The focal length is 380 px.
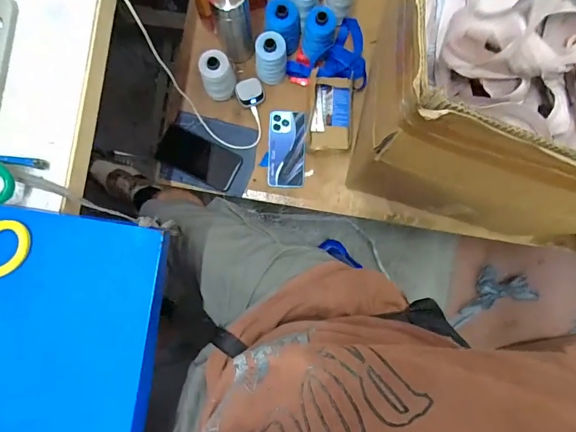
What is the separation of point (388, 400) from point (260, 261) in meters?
0.316

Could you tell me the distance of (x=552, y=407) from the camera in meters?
0.183

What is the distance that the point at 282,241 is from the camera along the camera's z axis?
0.558 m

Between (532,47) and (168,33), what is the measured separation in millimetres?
1022

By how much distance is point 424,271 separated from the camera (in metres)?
1.366

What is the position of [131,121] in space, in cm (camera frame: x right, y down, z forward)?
(-45.8, -27.7, 111.3)

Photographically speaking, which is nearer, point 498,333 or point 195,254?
point 195,254

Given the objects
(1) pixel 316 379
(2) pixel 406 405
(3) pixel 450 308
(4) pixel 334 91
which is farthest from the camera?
(3) pixel 450 308

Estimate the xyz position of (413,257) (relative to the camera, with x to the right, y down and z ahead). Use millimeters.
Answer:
(455, 152, 1372)

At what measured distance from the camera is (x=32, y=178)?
1.333ft

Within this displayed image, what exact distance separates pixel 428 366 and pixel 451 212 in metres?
0.617

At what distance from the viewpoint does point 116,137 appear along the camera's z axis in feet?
3.524

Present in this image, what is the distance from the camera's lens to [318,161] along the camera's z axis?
834 millimetres

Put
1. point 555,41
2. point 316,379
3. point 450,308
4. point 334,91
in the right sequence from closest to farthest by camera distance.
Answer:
1. point 316,379
2. point 555,41
3. point 334,91
4. point 450,308

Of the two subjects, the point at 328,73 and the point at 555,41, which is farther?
the point at 328,73

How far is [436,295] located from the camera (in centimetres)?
136.6

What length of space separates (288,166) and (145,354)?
20.41 inches

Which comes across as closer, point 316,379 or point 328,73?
point 316,379

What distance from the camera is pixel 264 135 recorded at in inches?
32.65

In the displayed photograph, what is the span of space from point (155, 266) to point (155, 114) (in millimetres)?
906

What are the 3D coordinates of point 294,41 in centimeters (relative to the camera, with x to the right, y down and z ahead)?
(1.3, -37.8, 82.0)

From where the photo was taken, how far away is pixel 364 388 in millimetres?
266

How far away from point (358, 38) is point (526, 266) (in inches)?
37.18
